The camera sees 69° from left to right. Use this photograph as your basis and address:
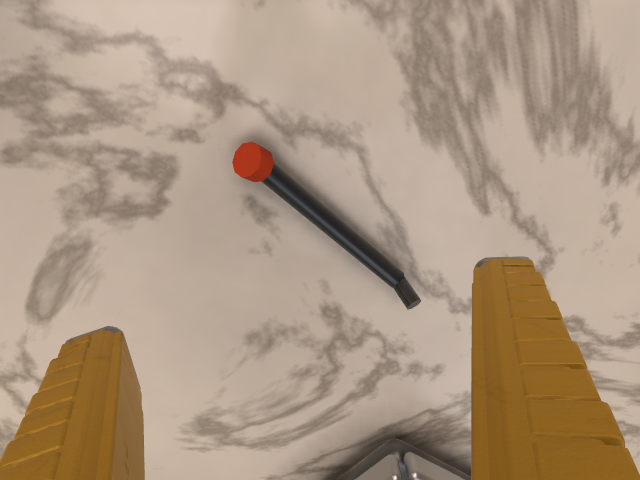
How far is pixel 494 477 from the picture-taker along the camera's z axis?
0.229 feet

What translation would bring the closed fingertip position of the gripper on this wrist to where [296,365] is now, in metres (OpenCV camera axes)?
(-0.010, 0.055, 0.154)

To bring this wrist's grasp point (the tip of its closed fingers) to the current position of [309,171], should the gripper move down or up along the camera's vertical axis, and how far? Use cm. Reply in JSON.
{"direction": "up", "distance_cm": 6.8}

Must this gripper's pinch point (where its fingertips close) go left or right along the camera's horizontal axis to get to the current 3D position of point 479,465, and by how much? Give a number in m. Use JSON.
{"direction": "right", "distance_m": 0.031}

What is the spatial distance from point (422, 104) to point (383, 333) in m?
0.153

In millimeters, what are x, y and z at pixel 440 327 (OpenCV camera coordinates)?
(82, 59, 312)

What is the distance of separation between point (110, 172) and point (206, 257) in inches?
2.70

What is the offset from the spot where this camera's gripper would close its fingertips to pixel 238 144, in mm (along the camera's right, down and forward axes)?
(-36, -80, 70)

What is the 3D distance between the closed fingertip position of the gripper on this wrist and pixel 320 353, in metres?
0.157

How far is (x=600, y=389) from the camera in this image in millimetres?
361

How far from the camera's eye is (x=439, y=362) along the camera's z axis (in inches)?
12.98

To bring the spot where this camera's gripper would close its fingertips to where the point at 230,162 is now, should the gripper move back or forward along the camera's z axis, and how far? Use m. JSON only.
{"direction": "forward", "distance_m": 0.075}

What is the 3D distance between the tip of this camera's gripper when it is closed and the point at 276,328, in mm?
140

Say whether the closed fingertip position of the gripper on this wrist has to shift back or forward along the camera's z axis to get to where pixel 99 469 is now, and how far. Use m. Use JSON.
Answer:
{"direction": "back", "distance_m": 0.076}

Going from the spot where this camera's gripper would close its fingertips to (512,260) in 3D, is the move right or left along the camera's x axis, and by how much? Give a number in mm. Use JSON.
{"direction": "right", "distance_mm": 68}

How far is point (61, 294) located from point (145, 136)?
11.5cm

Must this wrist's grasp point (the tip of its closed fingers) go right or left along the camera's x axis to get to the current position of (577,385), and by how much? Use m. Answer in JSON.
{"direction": "right", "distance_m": 0.053}

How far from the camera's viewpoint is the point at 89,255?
26.1 cm

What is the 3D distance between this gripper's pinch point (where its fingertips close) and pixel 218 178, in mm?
112

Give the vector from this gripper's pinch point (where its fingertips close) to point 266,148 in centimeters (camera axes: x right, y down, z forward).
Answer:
(-2.2, -7.9, 7.2)
